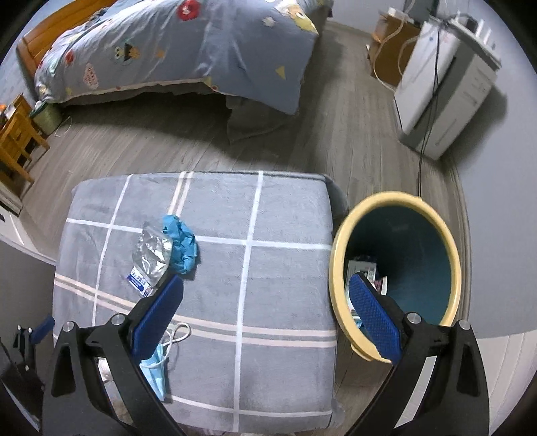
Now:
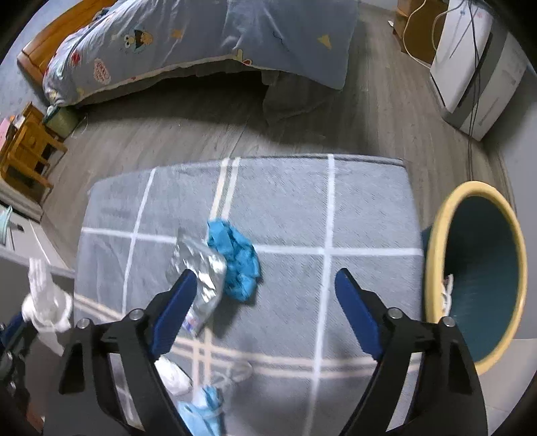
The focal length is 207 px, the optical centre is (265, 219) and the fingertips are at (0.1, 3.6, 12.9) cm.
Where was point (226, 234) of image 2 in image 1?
[175, 224]
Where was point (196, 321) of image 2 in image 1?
[148, 284]
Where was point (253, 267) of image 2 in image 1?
[193, 250]
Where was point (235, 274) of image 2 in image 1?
[180, 254]
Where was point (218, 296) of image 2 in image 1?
[166, 266]
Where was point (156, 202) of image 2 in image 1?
[130, 202]
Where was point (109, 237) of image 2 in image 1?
[90, 227]
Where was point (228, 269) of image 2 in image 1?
[175, 249]
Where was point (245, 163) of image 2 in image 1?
[196, 176]
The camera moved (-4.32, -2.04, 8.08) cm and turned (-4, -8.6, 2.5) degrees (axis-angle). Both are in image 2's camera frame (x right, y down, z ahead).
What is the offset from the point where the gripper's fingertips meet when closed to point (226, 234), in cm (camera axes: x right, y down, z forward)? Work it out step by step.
Same point in image 1: (175, 224)
Lens distortion: small
Without the rotation = (175, 224) rotated by (4, 8.6, -2.5) degrees = (210, 213)
Parallax in y = 213 - 234 = -21 px
Pixels from centre = 213 - 219 = -6 px
Depth = (focal length × move down - pixels from centre × move ahead) / parallax = (207 × (-2.04) - (-6) × 8.08) / (-21) = (-422.28 - (-48.48)) / (-21) = -373.8 / (-21) = 17.8 cm
Right of the camera = (x - centre x) × depth / focal length = (226 - 265) × 17.8 / 207 = -3.4 cm
Down from the camera = (y - centre y) × depth / focal length = (234 - 219) × 17.8 / 207 = 1.3 cm
Offset = (right, down, depth) - fingertips = (-3.4, 1.3, 17.8) - (0.1, 3.6, 12.9) = (-3.5, -2.3, 4.9) cm
Would the fingertips close on that exact spot? no
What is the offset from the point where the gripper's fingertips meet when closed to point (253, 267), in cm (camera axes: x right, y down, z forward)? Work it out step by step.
Same point in image 1: (193, 250)
Lens distortion: small
Without the rotation = (193, 250) rotated by (4, 8.6, -2.5) degrees = (228, 237)
Parallax in y = 237 - 267 = -30 px
Pixels from centre = 237 - 219 = 18 px
Depth = (focal length × move down - pixels from centre × move ahead) / parallax = (207 × (-2.04) - 18 × 8.08) / (-30) = (-422.28 - 145.44) / (-30) = -567.72 / (-30) = 18.9 cm
Right of the camera = (x - centre x) × depth / focal length = (253 - 265) × 18.9 / 207 = -1.1 cm
Down from the camera = (y - centre y) × depth / focal length = (267 - 219) × 18.9 / 207 = 4.4 cm
Offset = (right, down, depth) - fingertips = (-1.1, 4.4, 18.9) - (0.1, 3.6, 12.9) = (-1.2, 0.8, 6.0) cm
Would the fingertips close on that exact spot? no
